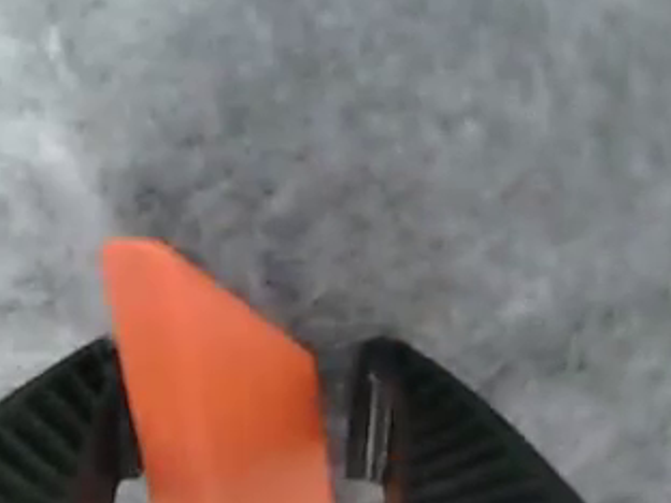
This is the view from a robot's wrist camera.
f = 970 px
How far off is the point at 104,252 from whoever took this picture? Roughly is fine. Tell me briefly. Depth: 0.11 m.
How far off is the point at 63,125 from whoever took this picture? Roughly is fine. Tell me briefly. Depth: 0.11 m.
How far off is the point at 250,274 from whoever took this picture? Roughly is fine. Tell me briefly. Depth: 0.12 m.
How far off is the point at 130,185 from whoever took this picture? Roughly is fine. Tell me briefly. Depth: 0.11 m.
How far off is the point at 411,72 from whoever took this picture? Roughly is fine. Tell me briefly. Depth: 0.11 m.
